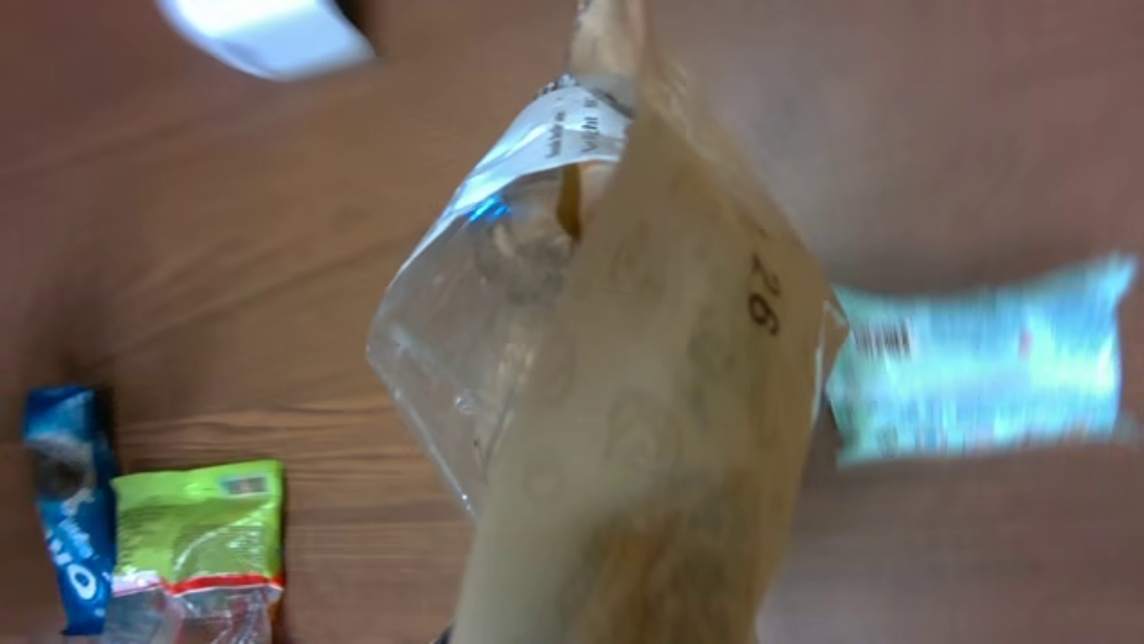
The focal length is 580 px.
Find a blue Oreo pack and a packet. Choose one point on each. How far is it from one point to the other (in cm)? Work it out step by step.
Blue Oreo pack: pixel (65, 439), depth ≈ 41.1 cm
Packet: pixel (201, 516), depth ≈ 39.5 cm
Difference across the image ≈ 11.8 cm
Depth difference = 41.1 - 39.5 = 1.6 cm
Total distance = sqrt(difference across the image^2 + depth difference^2) = sqrt(11.8^2 + 1.6^2) = 11.9 cm
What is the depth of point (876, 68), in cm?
28.9
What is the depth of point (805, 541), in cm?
30.8
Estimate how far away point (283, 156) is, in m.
0.389
